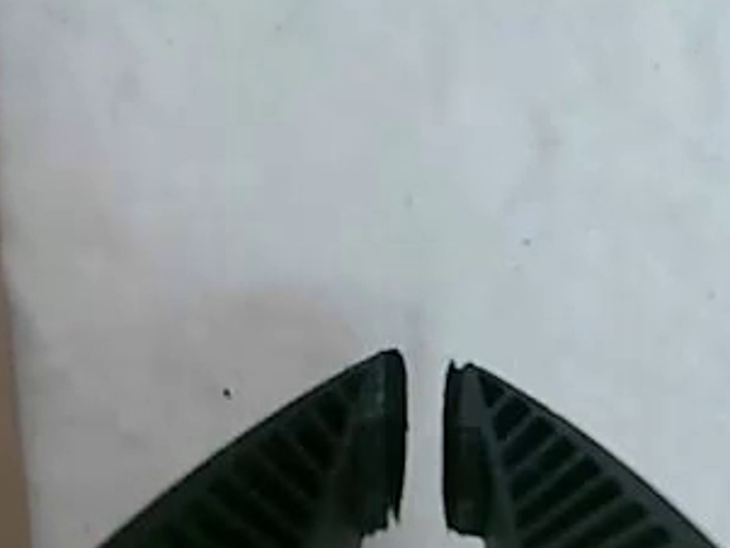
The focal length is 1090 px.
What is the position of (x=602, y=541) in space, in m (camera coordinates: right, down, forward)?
(0.022, 0.025, 0.102)

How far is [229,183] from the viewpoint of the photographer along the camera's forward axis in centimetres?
16.0

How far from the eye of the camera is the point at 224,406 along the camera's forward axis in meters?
0.16

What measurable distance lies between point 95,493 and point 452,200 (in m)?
0.07

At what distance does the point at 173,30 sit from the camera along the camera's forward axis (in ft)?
0.53

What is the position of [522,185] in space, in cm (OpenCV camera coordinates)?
(2.3, -1.3, 15.6)

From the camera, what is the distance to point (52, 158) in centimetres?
16.3

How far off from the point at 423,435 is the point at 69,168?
0.208ft

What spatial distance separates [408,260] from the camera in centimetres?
15.6

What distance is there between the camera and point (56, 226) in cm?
16.2

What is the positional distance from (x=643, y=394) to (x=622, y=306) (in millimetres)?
13

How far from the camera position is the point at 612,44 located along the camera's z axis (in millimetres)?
156

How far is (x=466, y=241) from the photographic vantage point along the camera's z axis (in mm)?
156

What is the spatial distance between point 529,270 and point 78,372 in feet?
0.21

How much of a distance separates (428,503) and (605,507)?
5.0cm

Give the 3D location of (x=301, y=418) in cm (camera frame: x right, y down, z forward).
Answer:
(-0.7, 1.6, 12.3)

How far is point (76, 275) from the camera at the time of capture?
161 mm

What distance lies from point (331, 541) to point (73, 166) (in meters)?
0.08
